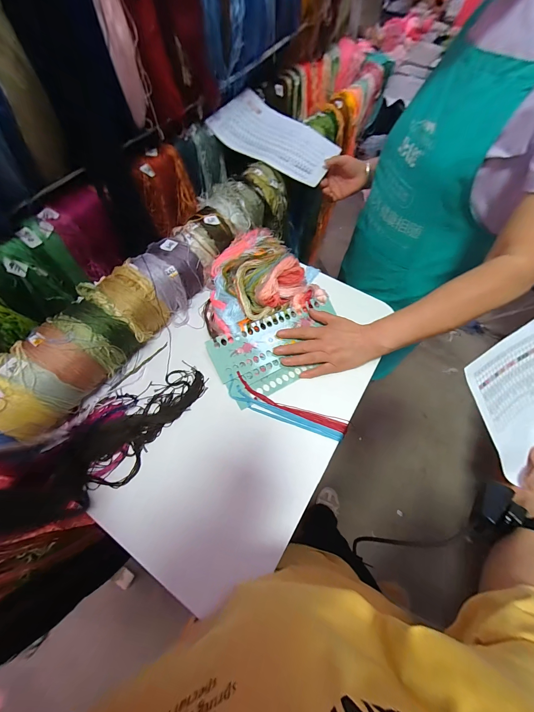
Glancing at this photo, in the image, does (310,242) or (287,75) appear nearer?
(287,75)

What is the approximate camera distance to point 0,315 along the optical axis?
40.0 cm

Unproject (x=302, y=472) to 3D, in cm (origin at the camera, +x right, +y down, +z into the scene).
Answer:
(5.2, 16.9, 39.0)

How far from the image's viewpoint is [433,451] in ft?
4.534

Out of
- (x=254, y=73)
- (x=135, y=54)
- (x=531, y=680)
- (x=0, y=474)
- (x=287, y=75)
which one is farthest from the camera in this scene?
(x=287, y=75)

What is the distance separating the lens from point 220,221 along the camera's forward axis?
1.709ft

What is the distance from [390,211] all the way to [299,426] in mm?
462

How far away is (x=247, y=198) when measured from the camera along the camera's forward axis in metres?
0.569

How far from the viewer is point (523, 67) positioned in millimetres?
349

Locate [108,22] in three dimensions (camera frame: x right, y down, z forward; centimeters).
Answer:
(-21.6, -45.4, 36.4)

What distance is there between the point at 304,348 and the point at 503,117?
418 millimetres

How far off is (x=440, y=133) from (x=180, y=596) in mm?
749

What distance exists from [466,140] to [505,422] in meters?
0.432

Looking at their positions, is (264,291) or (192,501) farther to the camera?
(264,291)

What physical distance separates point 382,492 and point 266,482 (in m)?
1.134

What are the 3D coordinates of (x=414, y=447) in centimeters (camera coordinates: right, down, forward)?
(75.6, 46.8, 136.7)

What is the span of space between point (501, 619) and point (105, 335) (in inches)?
19.66

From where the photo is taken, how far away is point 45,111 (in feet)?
1.176

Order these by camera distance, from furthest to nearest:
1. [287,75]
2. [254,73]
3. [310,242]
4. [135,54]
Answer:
[310,242]
[287,75]
[254,73]
[135,54]

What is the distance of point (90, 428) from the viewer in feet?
1.248

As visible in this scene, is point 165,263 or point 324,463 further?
point 165,263

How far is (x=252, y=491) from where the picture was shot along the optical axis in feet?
1.238

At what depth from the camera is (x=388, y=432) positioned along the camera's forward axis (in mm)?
1344
